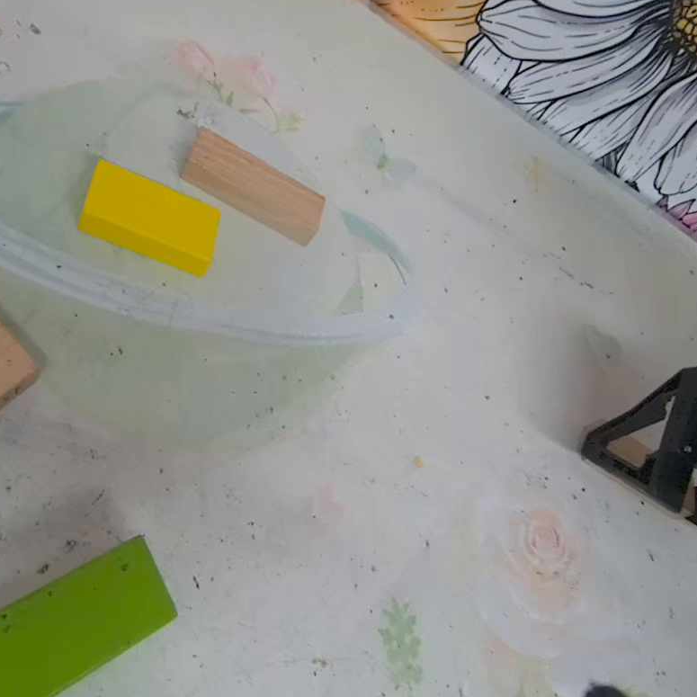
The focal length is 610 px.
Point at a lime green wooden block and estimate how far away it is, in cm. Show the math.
Position in the image: (70, 629)
Edge pixels: (44, 584), (92, 673)
Apparent size = sqrt((92 - 44)^2 + (673 - 584)^2) = 101 px
Real size ≈ 3.0 cm
Distance from the camera = focal length * real size / apparent size = 610 * 3.0 / 101 = 18.1 cm
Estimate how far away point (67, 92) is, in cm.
30.2
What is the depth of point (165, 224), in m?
0.281
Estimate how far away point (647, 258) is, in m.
0.492
